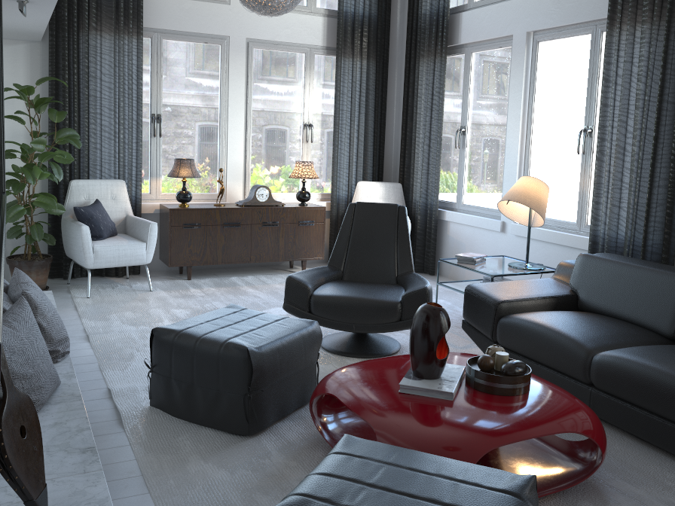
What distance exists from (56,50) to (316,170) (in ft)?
8.22

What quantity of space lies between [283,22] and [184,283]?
8.33ft

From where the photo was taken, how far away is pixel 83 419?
249 cm

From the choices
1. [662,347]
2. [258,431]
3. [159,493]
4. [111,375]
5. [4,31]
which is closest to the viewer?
[159,493]

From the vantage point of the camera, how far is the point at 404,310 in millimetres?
3614

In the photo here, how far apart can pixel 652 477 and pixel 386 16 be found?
4.99 meters

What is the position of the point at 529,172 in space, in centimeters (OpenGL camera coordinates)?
(149, 63, -515)

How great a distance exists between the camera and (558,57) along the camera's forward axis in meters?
4.84

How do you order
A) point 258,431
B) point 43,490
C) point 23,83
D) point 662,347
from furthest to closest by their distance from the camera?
point 23,83 → point 662,347 → point 258,431 → point 43,490

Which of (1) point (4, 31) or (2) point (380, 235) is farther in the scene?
(1) point (4, 31)

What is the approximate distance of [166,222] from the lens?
17.9 feet

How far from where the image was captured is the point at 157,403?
2.94 metres

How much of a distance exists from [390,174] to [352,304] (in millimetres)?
3349

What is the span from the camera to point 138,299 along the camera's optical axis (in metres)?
4.88

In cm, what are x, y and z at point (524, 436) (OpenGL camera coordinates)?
(61, -60, -222)

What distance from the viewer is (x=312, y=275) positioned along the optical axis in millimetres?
3934

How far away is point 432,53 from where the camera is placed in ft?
19.5

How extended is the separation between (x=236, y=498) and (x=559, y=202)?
3.49 metres

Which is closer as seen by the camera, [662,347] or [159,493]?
[159,493]

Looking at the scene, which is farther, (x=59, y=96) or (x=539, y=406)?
(x=59, y=96)

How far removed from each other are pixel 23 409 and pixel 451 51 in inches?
201

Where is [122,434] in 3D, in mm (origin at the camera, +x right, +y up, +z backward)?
(-865, -730, -2727)

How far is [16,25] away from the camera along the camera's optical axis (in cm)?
436
